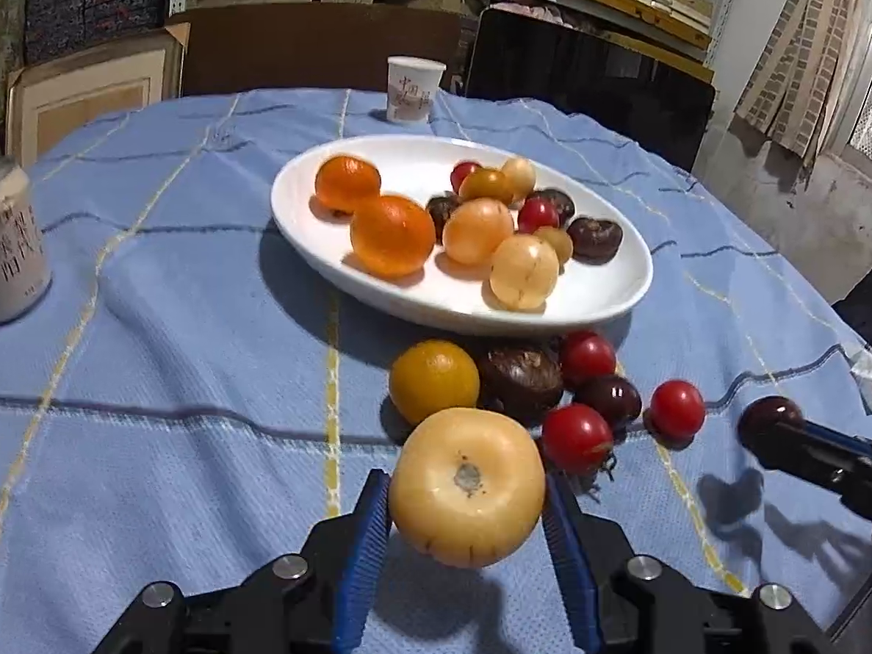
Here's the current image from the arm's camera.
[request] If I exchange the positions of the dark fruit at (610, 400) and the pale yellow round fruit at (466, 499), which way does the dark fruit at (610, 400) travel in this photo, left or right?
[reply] left
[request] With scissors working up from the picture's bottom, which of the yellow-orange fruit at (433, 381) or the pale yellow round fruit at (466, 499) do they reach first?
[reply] the pale yellow round fruit
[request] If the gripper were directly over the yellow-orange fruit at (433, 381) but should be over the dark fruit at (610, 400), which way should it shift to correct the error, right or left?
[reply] right
